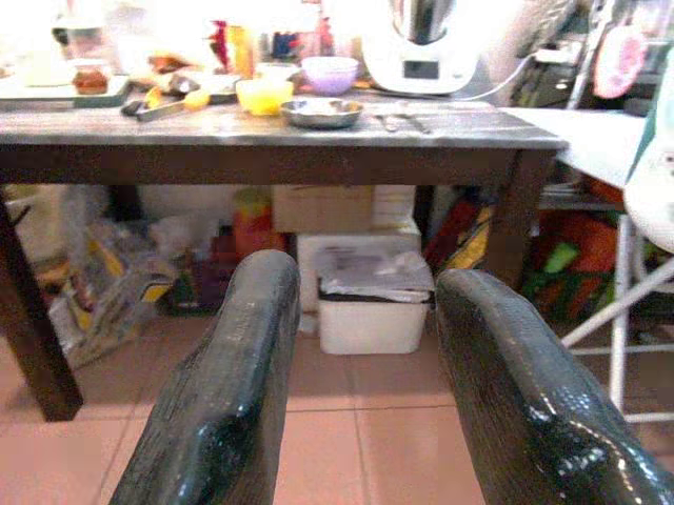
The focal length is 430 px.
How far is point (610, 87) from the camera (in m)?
0.939
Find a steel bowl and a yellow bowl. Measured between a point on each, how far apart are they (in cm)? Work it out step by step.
Steel bowl: at (305, 113), depth ≈ 70.3 cm
Yellow bowl: at (260, 95), depth ≈ 76.7 cm
Offset in the image plane ≈ 10.1 cm
Depth offset = 76.7 - 70.3 = 6.4 cm
Straight-line distance = sqrt(offset in the image plane^2 + depth offset^2) = sqrt(10.1^2 + 6.4^2) = 12.0 cm
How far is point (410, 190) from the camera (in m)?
1.245
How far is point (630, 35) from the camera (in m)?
0.910
